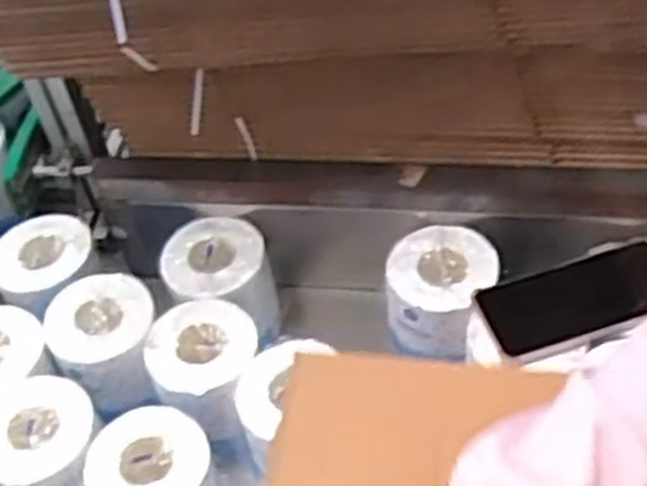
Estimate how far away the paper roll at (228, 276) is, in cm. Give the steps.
Opposite edges: (261, 232), (262, 342)
Physical size ≈ 10.3 cm
Size in the image = √((262 - 261)² + (342 - 232)²) = 110 px
Focal length ≈ 900 px
Depth = focal length × physical size / size in the image = 900 × 10.3 / 110 = 84.3 cm
